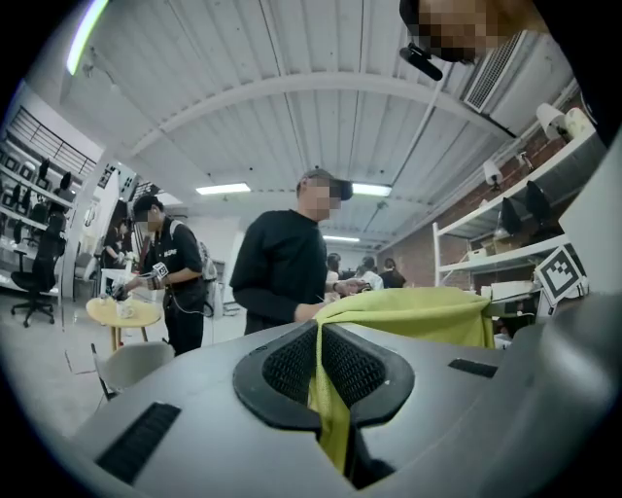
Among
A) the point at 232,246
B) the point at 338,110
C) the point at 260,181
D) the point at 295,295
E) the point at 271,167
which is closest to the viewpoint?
the point at 295,295

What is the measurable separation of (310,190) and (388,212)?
321.4 centimetres

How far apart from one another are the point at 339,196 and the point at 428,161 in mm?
2071

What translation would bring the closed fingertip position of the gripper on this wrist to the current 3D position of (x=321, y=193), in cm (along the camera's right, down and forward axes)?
(1.5, -27.9, 48.2)

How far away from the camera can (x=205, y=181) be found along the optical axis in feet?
8.576

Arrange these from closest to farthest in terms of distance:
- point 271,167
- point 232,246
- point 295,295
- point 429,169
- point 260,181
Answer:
point 295,295 → point 429,169 → point 271,167 → point 260,181 → point 232,246

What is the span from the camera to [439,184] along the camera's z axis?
1977mm

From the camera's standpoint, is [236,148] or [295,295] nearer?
[295,295]

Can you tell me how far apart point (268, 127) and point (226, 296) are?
443.4 centimetres

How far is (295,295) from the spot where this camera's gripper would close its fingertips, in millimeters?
432

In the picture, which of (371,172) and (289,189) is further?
(289,189)

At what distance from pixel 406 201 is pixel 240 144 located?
3.154 m

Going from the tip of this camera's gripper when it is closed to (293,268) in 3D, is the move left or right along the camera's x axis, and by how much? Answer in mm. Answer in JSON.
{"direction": "left", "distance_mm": 86}

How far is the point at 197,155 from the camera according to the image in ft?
6.180

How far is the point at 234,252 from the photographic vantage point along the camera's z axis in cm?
421.4

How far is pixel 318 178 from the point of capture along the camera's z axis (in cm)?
59.7

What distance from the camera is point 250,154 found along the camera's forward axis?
196.4cm

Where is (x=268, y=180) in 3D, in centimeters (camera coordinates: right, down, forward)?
(-89.8, -127.7, 260.4)

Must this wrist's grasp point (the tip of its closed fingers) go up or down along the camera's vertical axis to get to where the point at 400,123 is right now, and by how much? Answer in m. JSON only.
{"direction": "up", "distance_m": 1.454}

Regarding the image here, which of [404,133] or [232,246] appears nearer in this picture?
[404,133]

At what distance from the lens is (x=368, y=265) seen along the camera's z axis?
80.15 inches

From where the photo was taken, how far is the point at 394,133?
4.539 ft

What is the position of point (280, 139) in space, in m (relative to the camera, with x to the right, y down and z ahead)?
(-0.477, -1.453, 1.701)

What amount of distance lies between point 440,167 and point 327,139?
1740mm

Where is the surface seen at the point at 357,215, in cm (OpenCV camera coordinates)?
(105.6, -80.7, 363.0)

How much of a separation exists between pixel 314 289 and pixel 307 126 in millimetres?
1874

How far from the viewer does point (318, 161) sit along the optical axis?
2064 mm
